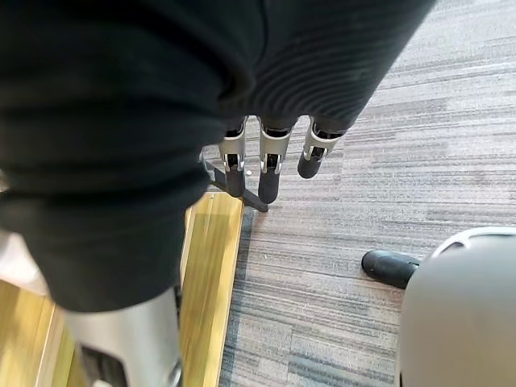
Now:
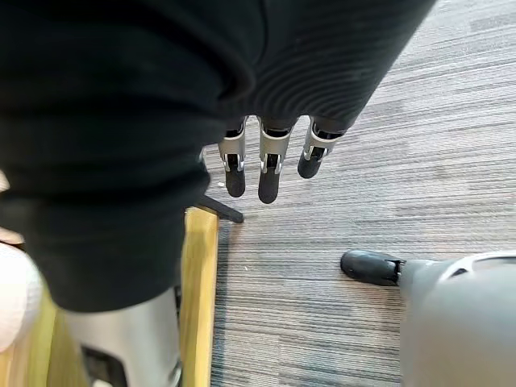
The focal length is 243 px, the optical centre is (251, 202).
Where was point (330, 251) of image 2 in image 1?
[353, 249]
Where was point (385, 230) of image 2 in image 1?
[413, 233]
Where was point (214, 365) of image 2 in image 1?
[226, 345]
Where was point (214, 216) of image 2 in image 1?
[240, 202]
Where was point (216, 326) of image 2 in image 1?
[232, 309]
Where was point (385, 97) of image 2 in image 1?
[428, 95]
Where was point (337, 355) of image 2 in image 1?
[349, 352]
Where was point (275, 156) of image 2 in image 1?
on the gripper
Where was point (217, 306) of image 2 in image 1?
[234, 290]
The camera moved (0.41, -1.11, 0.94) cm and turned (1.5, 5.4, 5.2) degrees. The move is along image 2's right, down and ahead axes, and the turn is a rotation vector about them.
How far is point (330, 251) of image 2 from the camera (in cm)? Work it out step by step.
In image 1: (353, 249)
Lens distortion: small
Without the rotation = (353, 249) rotated by (-1.5, -5.4, -5.2) degrees = (331, 246)
Parallax in y = 246 − 251 = -5 px, too small to triangulate
Depth by eye ≈ 54.4 cm
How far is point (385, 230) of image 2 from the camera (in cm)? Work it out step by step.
In image 1: (413, 233)
Lens distortion: small
Without the rotation = (413, 233) rotated by (-1.5, -5.4, -5.2) degrees = (384, 225)
Parallax in y = 225 − 230 = -5 px, too small to triangulate
Depth by eye ≈ 51.3 cm
